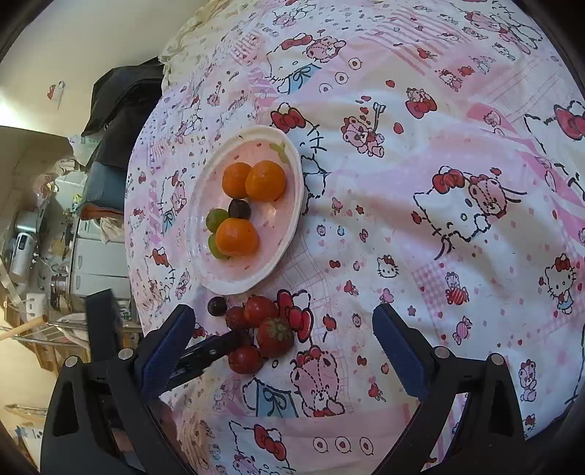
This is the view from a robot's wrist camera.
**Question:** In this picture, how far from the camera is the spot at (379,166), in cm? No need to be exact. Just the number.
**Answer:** 16

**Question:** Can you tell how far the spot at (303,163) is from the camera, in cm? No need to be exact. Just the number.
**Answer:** 21

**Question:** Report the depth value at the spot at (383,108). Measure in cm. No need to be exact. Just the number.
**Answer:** 15

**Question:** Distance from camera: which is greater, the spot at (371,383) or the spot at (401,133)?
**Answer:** spot at (401,133)

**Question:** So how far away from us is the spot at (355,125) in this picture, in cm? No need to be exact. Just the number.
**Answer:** 17

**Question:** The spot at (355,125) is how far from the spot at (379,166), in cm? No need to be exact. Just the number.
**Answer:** 5

